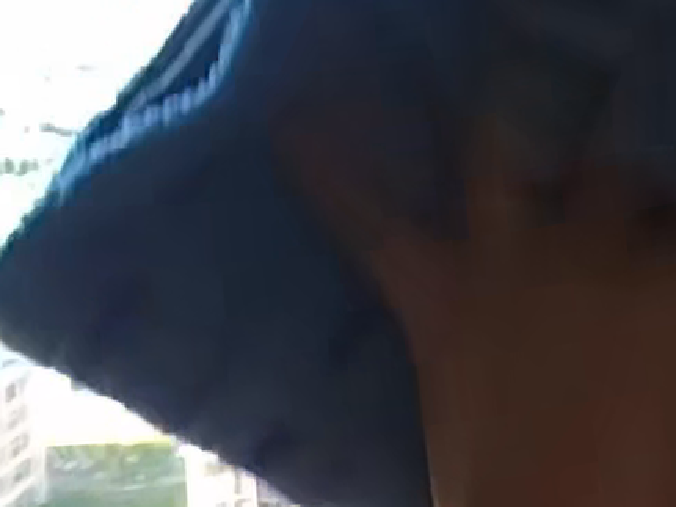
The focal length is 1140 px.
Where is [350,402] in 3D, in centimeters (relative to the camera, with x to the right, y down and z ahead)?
(0.3, 3.6, 27.6)

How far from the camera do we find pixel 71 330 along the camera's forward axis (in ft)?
0.88

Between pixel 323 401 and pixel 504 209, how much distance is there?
0.212 feet

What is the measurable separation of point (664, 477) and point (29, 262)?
0.14 metres

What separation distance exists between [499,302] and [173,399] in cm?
8.3

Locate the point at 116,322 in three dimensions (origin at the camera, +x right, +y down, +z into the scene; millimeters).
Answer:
(-50, 16, 270)

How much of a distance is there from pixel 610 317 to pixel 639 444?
2.7 centimetres

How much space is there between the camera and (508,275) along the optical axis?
25.1 cm

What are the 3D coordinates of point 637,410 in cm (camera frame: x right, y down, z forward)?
(6.2, 3.3, 23.1)

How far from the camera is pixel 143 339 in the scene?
27.2 centimetres

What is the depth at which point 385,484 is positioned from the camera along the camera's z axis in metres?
0.28

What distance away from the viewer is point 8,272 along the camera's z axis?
0.26 m

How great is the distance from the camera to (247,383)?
27.5 centimetres

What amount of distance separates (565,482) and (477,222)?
61 millimetres

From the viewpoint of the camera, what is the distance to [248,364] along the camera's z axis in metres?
0.27

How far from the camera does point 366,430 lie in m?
0.28

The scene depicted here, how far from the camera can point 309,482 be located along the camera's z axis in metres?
0.28
